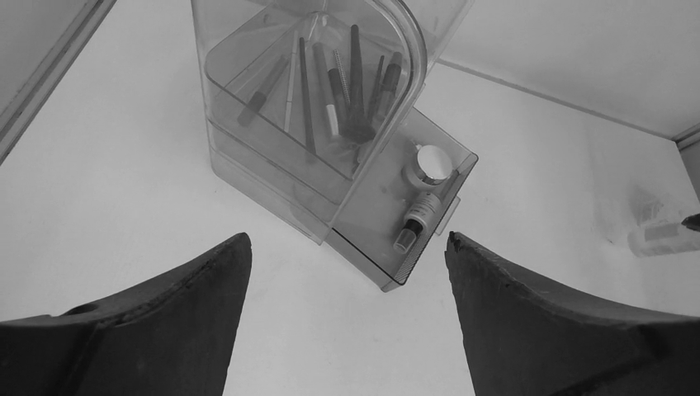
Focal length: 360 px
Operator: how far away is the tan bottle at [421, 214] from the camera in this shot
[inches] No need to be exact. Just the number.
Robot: 18
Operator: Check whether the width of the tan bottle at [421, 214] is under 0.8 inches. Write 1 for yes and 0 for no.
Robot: 0
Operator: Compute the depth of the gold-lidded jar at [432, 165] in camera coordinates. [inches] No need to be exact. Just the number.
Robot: 19
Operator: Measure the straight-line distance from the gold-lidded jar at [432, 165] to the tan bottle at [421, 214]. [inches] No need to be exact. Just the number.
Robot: 3
